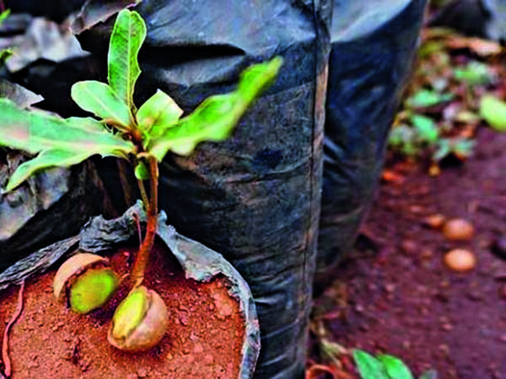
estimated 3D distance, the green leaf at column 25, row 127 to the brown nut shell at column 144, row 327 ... 10 centimetres.
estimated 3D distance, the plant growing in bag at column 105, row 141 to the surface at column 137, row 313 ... 8 centimetres.
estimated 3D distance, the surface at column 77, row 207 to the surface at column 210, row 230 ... 7 centimetres.
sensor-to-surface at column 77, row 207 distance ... 60 centimetres.
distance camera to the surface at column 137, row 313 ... 49 centimetres.
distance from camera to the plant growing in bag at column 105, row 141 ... 45 centimetres.
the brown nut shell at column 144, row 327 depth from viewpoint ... 49 centimetres.
